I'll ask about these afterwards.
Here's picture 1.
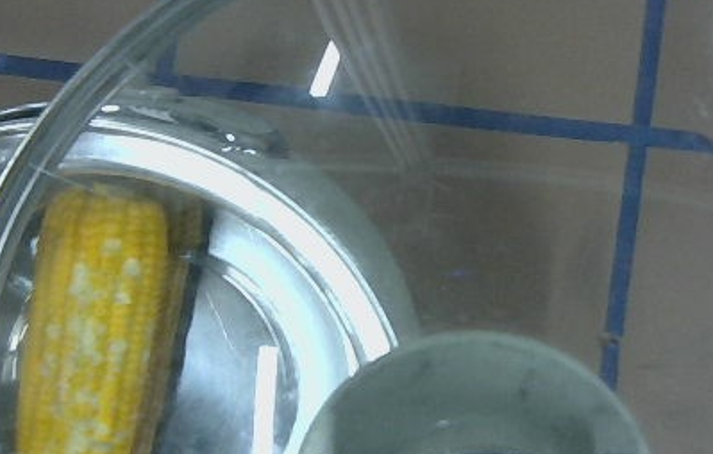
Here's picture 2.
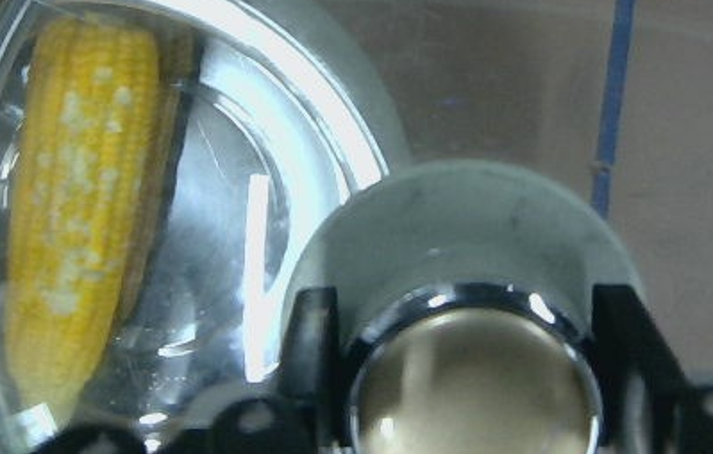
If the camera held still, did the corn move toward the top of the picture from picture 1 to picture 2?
yes
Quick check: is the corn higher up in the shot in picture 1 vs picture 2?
no
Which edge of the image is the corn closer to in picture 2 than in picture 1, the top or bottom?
top
